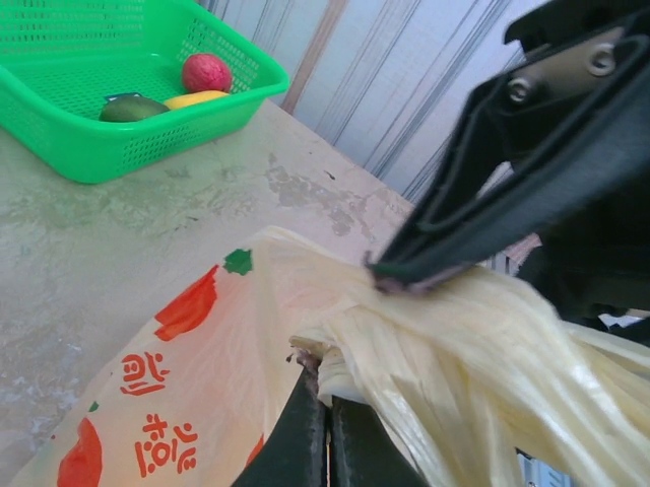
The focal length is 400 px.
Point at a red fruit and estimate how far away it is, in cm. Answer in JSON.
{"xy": [206, 73], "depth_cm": 55.8}
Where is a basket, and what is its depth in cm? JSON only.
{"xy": [71, 53], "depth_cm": 51.1}
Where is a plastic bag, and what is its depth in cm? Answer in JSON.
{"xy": [470, 370], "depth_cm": 9.4}
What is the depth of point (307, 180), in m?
0.601
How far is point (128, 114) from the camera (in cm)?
41.4
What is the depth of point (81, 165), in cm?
36.6
